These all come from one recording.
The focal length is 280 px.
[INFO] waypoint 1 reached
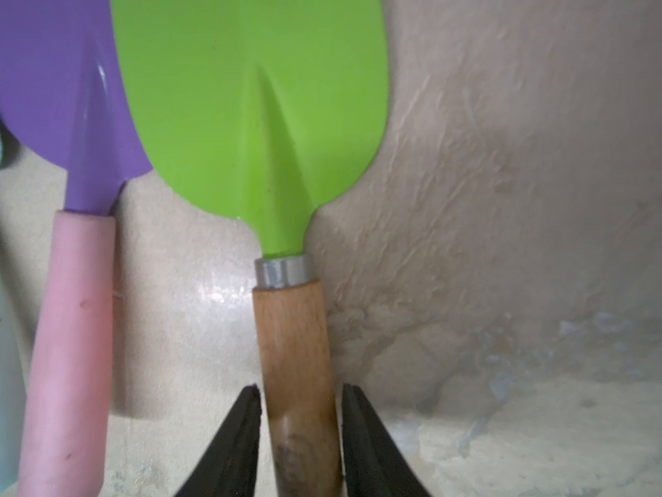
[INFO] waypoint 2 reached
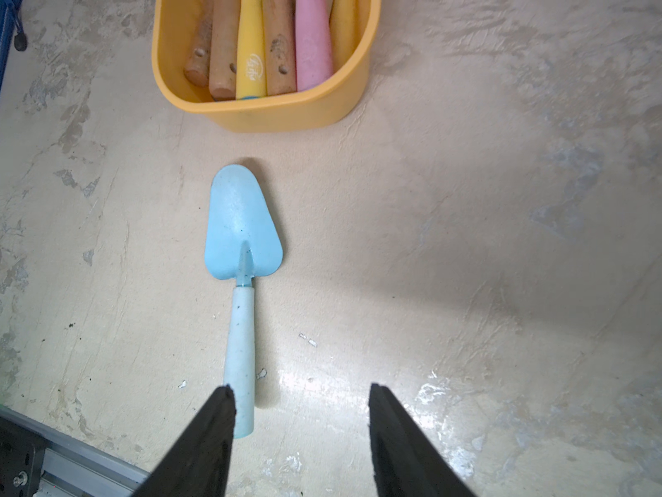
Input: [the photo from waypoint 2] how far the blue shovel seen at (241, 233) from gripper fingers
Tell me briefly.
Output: 17.2 centimetres from the fingertips.
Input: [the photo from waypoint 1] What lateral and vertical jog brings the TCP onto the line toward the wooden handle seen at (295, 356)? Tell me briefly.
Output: 0.2 centimetres left and 2.5 centimetres up, roughly.
